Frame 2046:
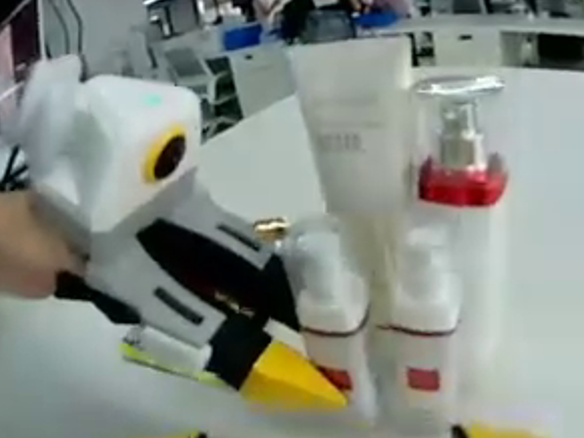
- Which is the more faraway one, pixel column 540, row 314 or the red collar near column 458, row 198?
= pixel column 540, row 314
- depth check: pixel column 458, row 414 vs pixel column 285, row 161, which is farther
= pixel column 285, row 161
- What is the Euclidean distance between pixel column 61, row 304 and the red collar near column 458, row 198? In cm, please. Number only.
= 41.0
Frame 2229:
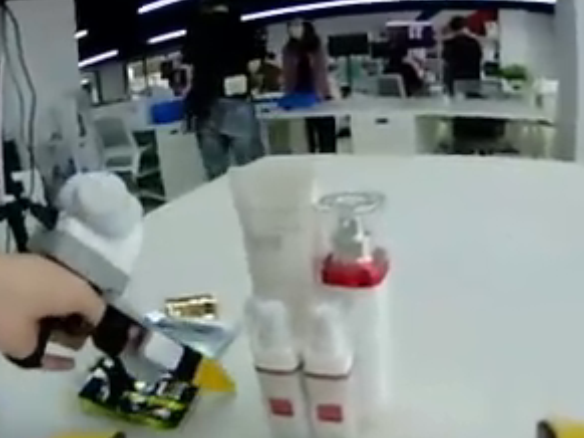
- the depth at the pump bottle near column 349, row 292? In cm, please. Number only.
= 24.2
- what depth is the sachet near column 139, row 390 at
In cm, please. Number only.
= 33.7
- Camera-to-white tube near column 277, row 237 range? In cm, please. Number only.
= 26.0
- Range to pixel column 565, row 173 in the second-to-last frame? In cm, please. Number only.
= 40.0
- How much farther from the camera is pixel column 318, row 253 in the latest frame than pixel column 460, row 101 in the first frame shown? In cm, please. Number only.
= 10.4
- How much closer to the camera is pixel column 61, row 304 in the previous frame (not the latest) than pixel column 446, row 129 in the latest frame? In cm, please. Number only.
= 266.7
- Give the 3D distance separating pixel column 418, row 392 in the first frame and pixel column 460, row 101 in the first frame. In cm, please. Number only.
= 13.0
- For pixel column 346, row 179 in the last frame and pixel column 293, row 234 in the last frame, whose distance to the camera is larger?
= pixel column 346, row 179 in the last frame
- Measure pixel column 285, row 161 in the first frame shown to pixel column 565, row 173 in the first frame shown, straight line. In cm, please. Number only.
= 37.6
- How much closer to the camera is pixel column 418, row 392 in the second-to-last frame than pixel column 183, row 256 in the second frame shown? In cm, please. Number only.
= 45.6
